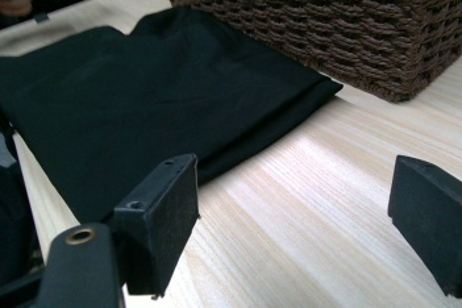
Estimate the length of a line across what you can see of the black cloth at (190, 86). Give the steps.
Real size ≈ 20.2 cm
Edges: (29, 145), (281, 54)
Apparent size = √((281 - 29)² + (145 - 54)²) = 268 px
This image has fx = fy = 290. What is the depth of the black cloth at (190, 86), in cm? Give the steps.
Distance = focal length · real size / apparent size = 290 · 20.2 / 268 = 21.9 cm
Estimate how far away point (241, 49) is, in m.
0.27
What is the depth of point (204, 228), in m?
0.16
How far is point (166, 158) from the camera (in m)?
0.18
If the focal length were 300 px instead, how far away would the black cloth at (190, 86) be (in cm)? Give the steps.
Distance = focal length · real size / apparent size = 300 · 20.2 / 268 = 22.6 cm
